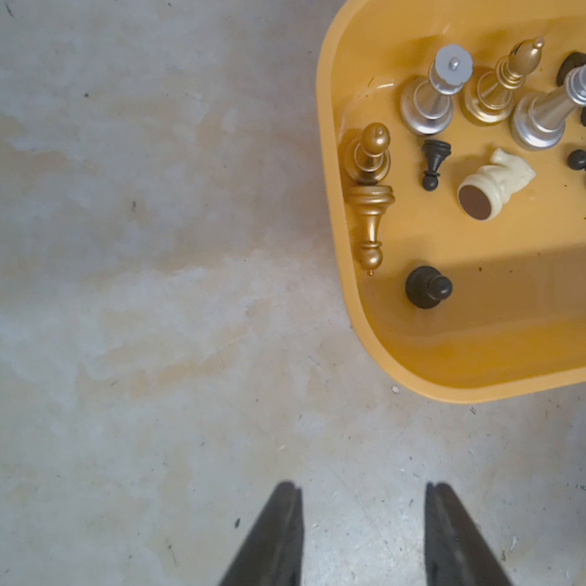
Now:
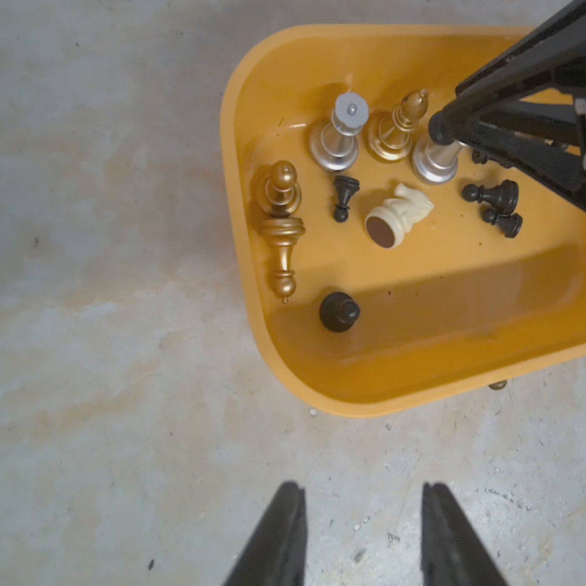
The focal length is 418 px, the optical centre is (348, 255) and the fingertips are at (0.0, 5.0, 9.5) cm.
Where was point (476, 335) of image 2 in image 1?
[577, 319]
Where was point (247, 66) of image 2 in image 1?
[343, 20]
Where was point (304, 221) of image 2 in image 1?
[394, 189]
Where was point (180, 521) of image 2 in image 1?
[264, 485]
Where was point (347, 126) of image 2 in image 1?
[448, 84]
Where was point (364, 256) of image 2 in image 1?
[454, 229]
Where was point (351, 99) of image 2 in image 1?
[454, 52]
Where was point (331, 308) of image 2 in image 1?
[419, 282]
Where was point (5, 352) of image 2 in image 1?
[108, 311]
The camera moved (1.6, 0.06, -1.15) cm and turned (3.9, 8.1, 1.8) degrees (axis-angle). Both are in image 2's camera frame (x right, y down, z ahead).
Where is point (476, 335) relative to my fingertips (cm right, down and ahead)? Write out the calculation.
In image 1: (577, 319)
Lens distortion: small
Corrected for the turn = (577, 319) rotated by (-3.9, -8.1, -1.8) degrees = (510, 337)
Parallax in x = 510 - 476 = 34 px
Pixels from centre = 510 - 348 = 162 px
Depth = (focal length · move right - pixels from centre · move ahead) / parallax = (418 · 1.6 - 162 · (-1.15)) / 34 = (668.8 - (-186.3)) / 34 = 855.1 / 34 = 25.2 cm
Right of the camera ≈ 7.7 cm
Down from the camera ≈ 4.5 cm
From the fingertips = (right, down, depth) - fingertips = (7.7, 4.5, 25.2) - (0.0, 5.0, 9.5) = (7.7, -0.5, 15.7) cm
Would closing now pinch that exact spot? no
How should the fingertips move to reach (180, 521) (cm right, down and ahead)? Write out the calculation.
In image 1: (264, 485)
Lens distortion: small
Corrected for the turn = (264, 485) rotated by (-3.9, -8.1, -1.8) degrees = (204, 538)
Parallax in x = 204 - 180 = 24 px
Pixels from centre = 204 - 348 = -144 px
Depth = (focal length · move right - pixels from centre · move ahead) / parallax = (418 · 1.6 - (-144) · (-1.15)) / 24 = (668.8 - 165.6) / 24 = 503.2 / 24 = 21.0 cm
Right of the camera ≈ -8.5 cm
Down from the camera ≈ 12.5 cm
From the fingertips = (right, down, depth) - fingertips = (-8.5, 12.5, 21.0) - (0.0, 5.0, 9.5) = (-8.5, 7.5, 11.5) cm
Would closing now pinch that exact spot? no
